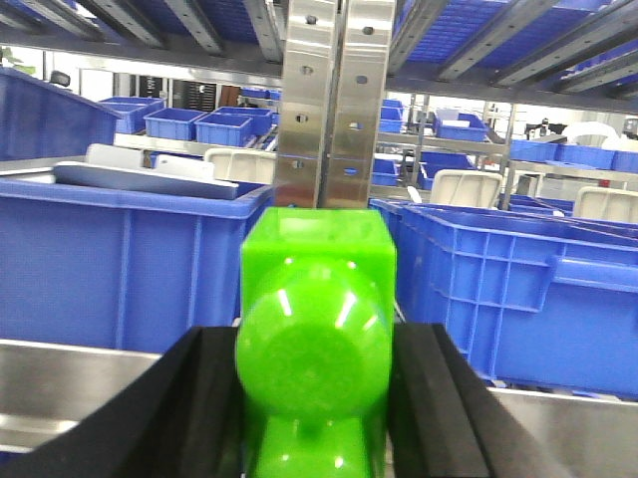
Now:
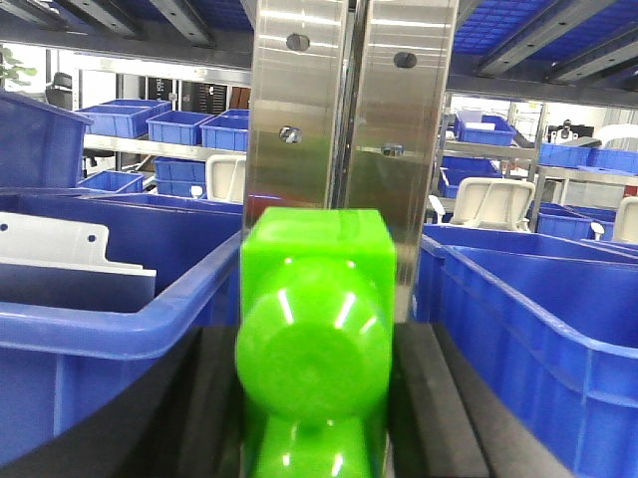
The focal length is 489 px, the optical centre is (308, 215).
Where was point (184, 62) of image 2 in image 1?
[200, 67]
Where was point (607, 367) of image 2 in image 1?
[465, 238]
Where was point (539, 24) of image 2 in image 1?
[474, 43]
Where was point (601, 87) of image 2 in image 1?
[534, 89]
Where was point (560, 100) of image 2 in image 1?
[504, 100]
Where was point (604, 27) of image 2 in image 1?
[526, 45]
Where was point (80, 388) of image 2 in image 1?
[207, 235]
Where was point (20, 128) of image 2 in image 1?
[75, 120]
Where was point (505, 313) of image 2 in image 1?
[429, 231]
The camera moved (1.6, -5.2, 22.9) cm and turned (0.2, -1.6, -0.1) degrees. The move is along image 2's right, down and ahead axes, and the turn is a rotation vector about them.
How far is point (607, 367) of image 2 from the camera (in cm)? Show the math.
Match in image 1: (465, 238)
Lens distortion: small
With the camera's turn undone = (465, 238) rotated by (-0.2, 1.6, 0.1) degrees = (480, 240)
Parallax in x = 480 - 607 = -127 px
Pixels from centre = 480 - 308 = 172 px
Depth = (focal length * move right - pixels from centre * move ahead) / parallax = (489 * 1.6 - 172 * 22.9) / (-127) = (782.4 - 3938.8) / (-127) = -3156.4 / (-127) = 24.9 cm
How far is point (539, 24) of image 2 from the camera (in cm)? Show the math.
Match in image 1: (474, 43)
Lens distortion: small
With the camera's turn undone = (474, 43) rotated by (-0.2, 1.6, 0.1) degrees = (489, 44)
Parallax in x = 489 - 539 = -50 px
Pixels from centre = 489 - 308 = 181 px
Depth = (focal length * move right - pixels from centre * move ahead) / parallax = (489 * 1.6 - 181 * 22.9) / (-50) = (782.4 - 4144.9) / (-50) = -3362.5 / (-50) = 67.2 cm
